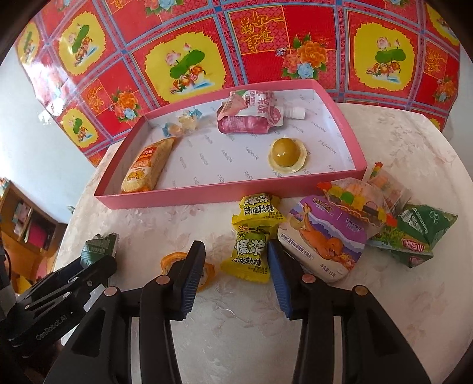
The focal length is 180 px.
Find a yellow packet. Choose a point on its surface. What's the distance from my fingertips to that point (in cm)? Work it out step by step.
Where the fingertips would meet: at (238, 248), depth: about 12.9 cm
Yellow packet: at (257, 223), depth: about 11.8 cm
Forward = object depth - fingertip depth = 11.8 - 12.9 = -1.1 cm
Right of the fingertips: about 1.2 cm
Down from the fingertips: about -2.0 cm
Distance = sqrt(forward^2 + right^2 + down^2) = sqrt((-1.1)^2 + 1.2^2 + (-2.0)^2) = 2.6 cm
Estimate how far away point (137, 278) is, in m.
0.14
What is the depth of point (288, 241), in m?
0.11
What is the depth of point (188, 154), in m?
0.21
